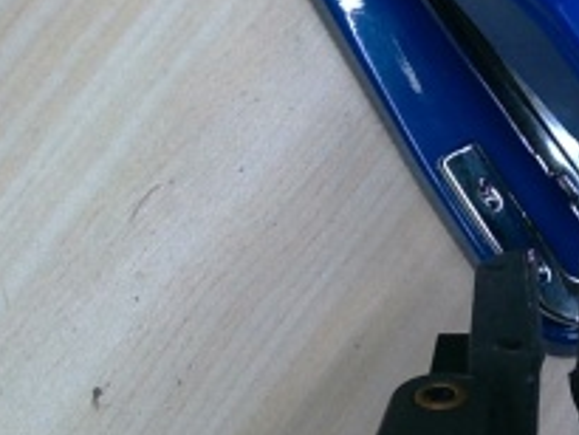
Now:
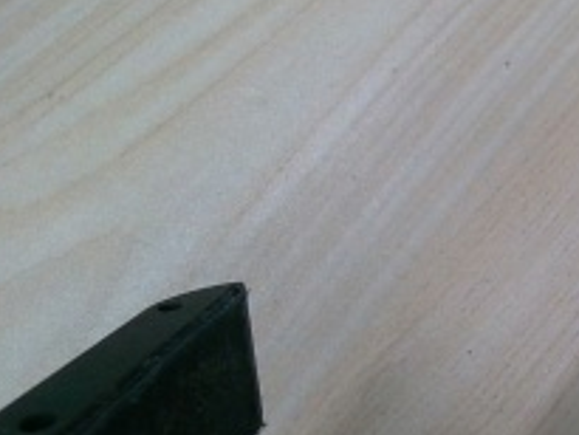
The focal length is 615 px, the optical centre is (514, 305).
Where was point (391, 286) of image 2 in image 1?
[157, 108]
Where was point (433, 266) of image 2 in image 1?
[201, 87]
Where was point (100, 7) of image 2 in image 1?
out of view
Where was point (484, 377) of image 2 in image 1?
[258, 192]
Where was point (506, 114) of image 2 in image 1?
out of view
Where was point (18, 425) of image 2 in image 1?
on the gripper
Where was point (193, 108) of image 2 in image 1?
out of view
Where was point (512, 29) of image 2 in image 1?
out of view
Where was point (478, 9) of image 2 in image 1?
out of view
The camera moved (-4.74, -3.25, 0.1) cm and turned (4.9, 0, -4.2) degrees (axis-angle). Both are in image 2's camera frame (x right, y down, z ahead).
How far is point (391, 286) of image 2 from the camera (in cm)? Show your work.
Same point in image 1: (157, 108)
Lens distortion: small
With the camera's turn undone = (157, 108) rotated by (-4.9, 0, 4.2) degrees = (179, 140)
Parallax in x = 179 - 391 = -212 px
Pixels from centre = 179 - 514 = -335 px
Depth = (focal length · move right - pixels from centre · move ahead) / parallax = (615 · (-4.74) - (-335) · 0.1) / (-212) = (-2915.1 - (-33.5)) / (-212) = -2881.6 / (-212) = 13.6 cm
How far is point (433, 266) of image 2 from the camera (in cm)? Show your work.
Same point in image 1: (201, 87)
Lens distortion: small
With the camera's turn undone = (201, 87) rotated by (-4.9, 0, 4.2) degrees = (224, 123)
Parallax in x = 224 - 433 = -209 px
Pixels from centre = 224 - 514 = -290 px
Depth = (focal length · move right - pixels from centre · move ahead) / parallax = (615 · (-4.74) - (-290) · 0.1) / (-209) = (-2915.1 - (-29)) / (-209) = -2886.1 / (-209) = 13.8 cm
